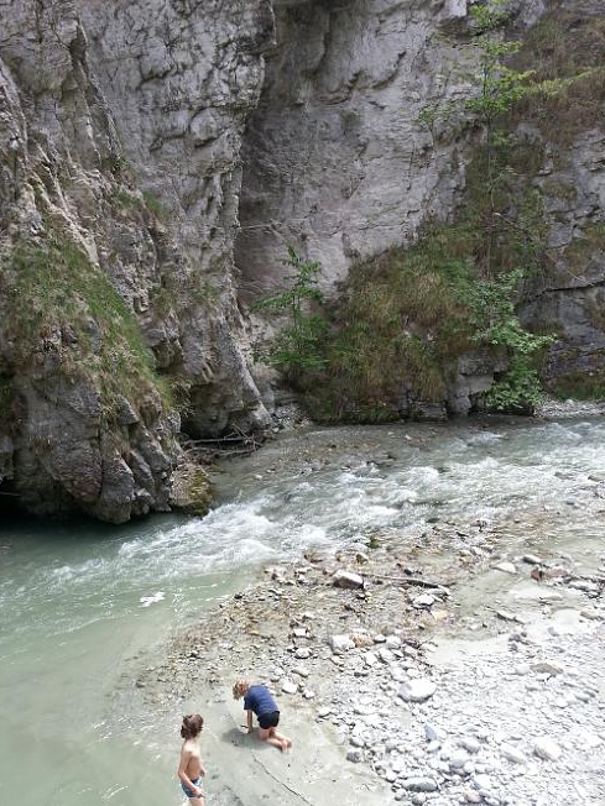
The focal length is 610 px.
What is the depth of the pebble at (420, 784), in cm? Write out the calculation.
Endpoints: (403, 785), (437, 786)
Physical span ≈ 34.2 cm
Span in the image = sqrt((437 - 403)^2 + (786 - 785)^2) = 34 px
Depth = focal length * physical span / span in the image = 610 * 34.2 / 34 = 613.6 cm
